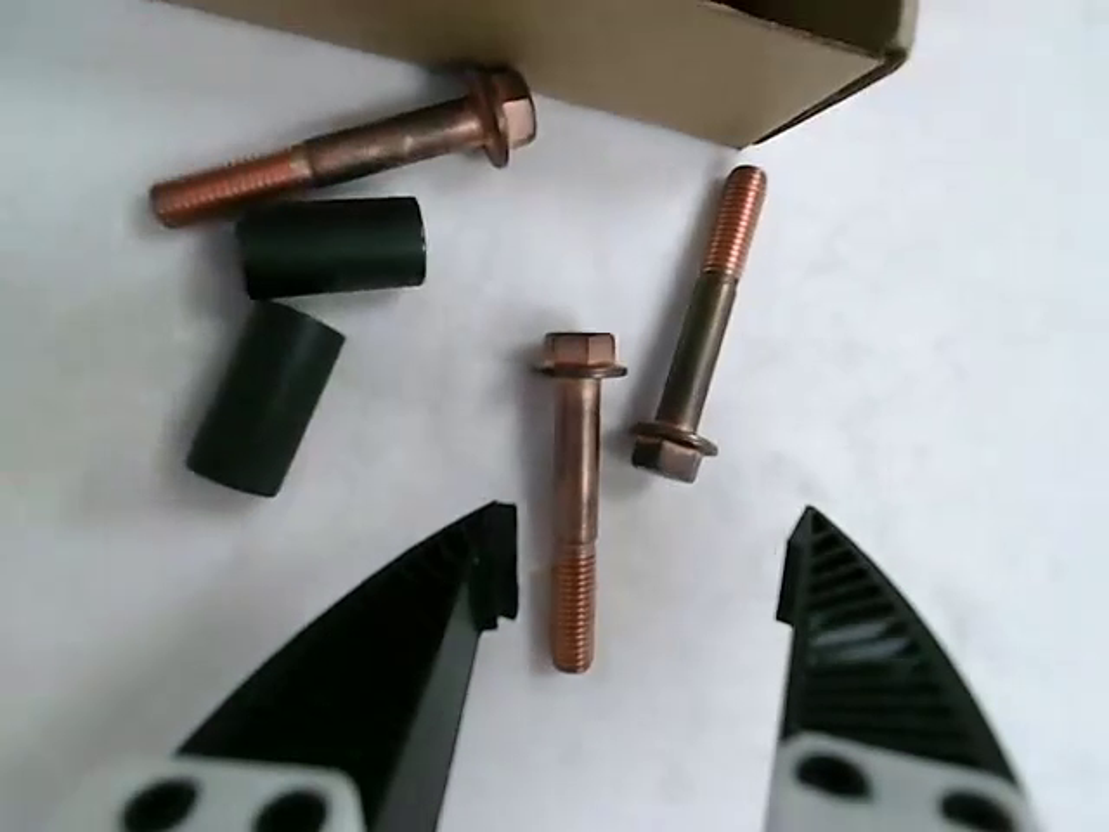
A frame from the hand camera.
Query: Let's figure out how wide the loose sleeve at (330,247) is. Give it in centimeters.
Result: 1.8 centimeters
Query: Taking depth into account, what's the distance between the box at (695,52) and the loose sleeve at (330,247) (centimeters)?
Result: 8.1 centimeters
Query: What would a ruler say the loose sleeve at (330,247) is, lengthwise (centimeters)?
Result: 3.5 centimeters
